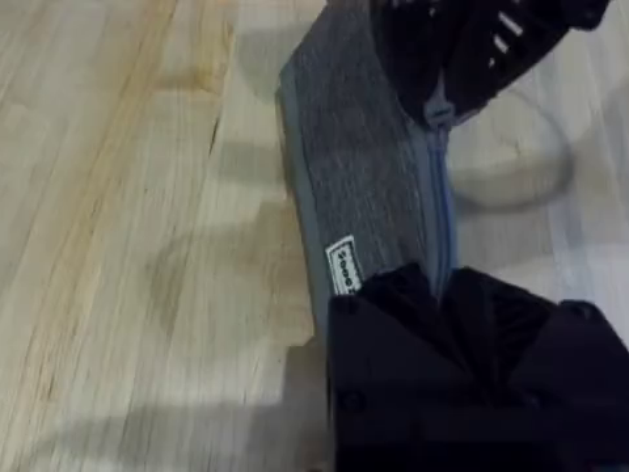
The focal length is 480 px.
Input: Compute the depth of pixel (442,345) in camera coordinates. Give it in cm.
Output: around 12 cm
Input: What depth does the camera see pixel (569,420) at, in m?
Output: around 0.09 m
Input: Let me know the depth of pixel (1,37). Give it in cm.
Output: around 33 cm
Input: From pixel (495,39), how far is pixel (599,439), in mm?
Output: around 143 mm
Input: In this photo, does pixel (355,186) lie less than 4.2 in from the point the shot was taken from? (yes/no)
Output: no
